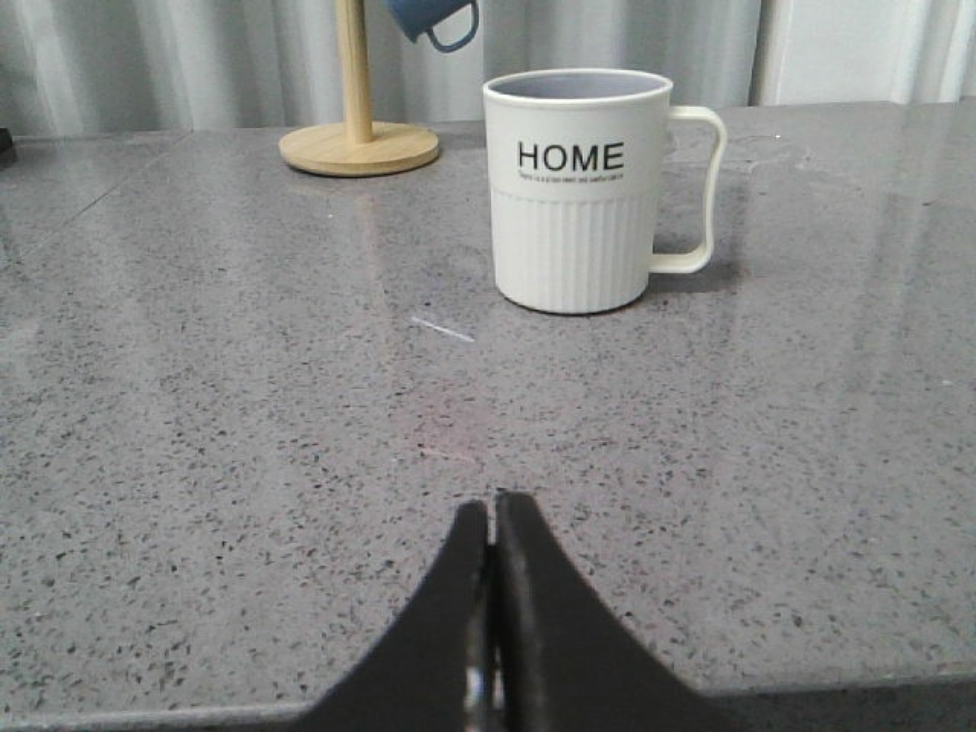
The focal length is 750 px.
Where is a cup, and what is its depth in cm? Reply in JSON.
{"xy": [587, 189], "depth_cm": 31.8}
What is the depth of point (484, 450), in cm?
25.7
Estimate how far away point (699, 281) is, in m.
0.38
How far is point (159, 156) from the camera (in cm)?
63.2
